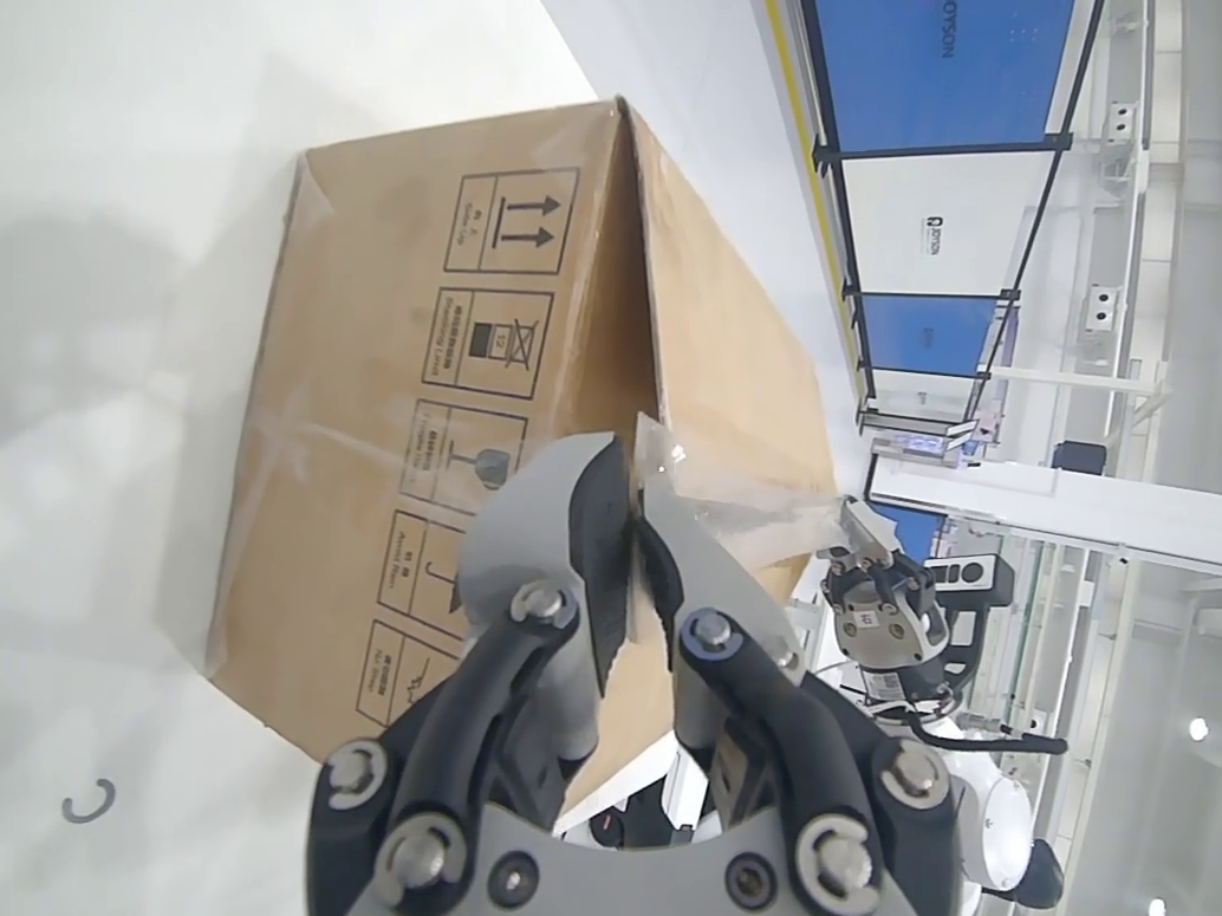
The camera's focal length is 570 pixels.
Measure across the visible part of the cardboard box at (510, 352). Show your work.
Actual span ≈ 23.4 cm
Opposite edges: (234, 500), (725, 238)
Span in pixels = √((725 − 234)² + (500 − 238)²) = 557 px
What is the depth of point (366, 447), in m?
0.20
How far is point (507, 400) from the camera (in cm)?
17.4
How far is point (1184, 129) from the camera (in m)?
4.23
